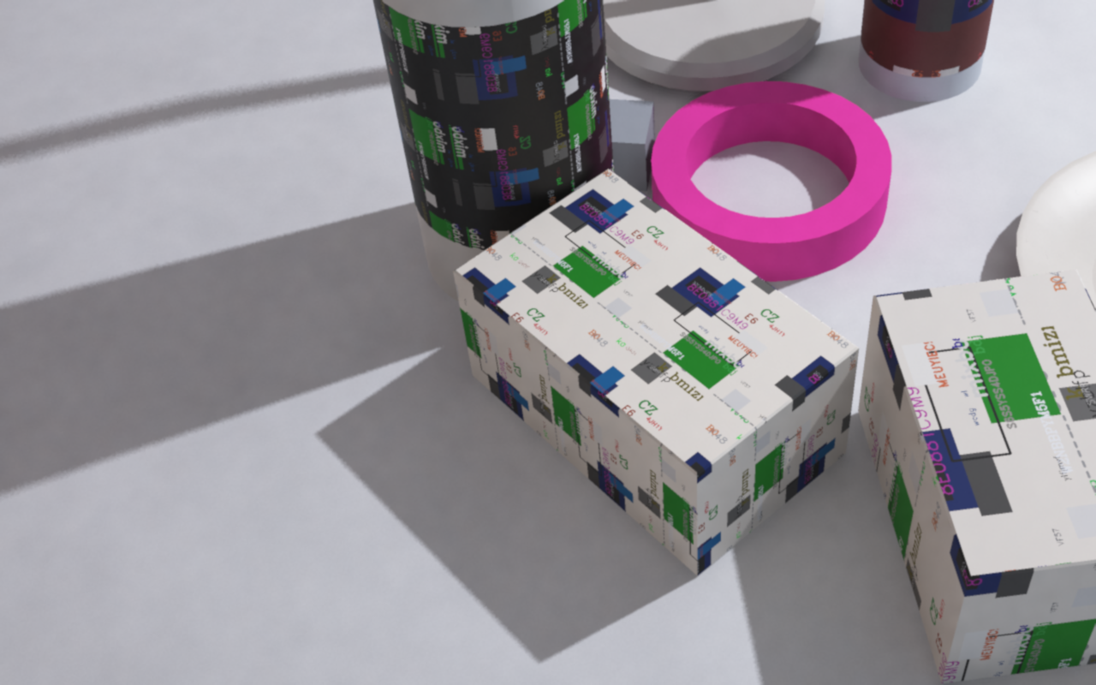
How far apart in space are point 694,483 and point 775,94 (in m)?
0.252

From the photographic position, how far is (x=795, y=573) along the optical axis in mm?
543

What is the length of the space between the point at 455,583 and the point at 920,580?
0.171m

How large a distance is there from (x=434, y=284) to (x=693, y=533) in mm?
190

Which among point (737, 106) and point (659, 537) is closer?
point (659, 537)

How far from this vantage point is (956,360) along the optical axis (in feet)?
1.680

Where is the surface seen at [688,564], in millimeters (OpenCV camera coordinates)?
(53, 83, 545)

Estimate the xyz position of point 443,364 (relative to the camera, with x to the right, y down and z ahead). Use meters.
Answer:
(-0.045, 0.009, 0.623)

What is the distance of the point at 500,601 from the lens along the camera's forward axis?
54.5cm

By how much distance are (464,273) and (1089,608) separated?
0.834 ft

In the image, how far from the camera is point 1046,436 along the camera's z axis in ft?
1.602

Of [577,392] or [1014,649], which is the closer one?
[1014,649]

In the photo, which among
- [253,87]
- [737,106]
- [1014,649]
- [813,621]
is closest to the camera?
[1014,649]

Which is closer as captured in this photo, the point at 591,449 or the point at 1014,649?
the point at 1014,649

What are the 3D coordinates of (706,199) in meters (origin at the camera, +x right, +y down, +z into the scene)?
(0.070, -0.063, 0.641)

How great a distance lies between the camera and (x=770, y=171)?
26.92 inches

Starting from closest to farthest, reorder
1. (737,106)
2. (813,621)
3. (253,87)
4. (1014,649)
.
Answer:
(1014,649) → (813,621) → (737,106) → (253,87)

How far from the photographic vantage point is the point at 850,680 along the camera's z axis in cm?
51.3

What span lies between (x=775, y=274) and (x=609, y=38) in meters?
0.172

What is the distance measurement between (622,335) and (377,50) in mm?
298

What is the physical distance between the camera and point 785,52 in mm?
716

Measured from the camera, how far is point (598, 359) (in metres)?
0.532

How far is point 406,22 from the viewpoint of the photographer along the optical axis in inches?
20.90
